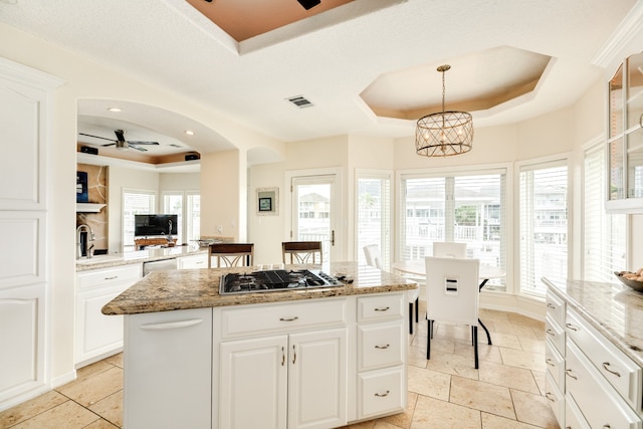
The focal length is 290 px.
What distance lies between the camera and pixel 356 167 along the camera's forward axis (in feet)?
15.4

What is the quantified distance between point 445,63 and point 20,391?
4.57 metres

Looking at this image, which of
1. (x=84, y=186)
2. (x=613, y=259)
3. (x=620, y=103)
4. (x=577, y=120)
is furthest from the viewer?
(x=84, y=186)

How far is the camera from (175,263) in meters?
3.36

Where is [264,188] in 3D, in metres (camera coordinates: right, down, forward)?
(-1.08, -0.49, 5.51)

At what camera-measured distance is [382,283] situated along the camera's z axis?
1888mm

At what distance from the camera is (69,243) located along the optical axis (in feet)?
7.73

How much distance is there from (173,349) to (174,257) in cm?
212

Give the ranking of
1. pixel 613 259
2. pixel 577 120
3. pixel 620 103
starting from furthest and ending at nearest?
pixel 577 120 > pixel 613 259 > pixel 620 103

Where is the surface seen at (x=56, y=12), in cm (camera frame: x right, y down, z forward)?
(-173, -132, 191)

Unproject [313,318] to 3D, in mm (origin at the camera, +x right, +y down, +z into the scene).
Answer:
(-44, 605, 1686)

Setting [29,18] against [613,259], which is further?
[613,259]

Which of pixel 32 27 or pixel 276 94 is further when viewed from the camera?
pixel 276 94

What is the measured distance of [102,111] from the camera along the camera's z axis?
9.51ft

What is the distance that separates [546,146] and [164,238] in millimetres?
8014

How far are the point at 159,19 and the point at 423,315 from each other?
4.18 m

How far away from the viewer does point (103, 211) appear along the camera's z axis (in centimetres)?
698

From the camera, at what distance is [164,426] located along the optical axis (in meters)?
1.45

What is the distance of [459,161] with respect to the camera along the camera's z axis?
4434 mm

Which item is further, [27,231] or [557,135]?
[557,135]

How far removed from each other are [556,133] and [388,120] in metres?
2.05

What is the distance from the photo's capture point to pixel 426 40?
2.17m

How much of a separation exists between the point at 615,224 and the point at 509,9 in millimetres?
2173
